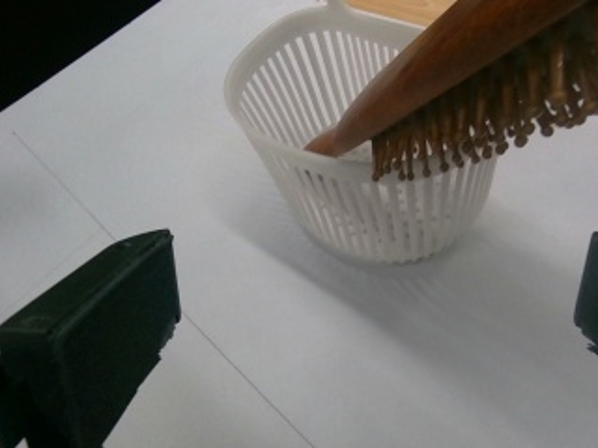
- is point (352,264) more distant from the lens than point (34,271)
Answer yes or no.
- no
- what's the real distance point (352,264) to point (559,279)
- roughly 11.1 cm
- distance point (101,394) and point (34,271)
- roughly 28.9 cm
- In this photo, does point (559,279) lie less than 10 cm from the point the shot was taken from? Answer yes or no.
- no
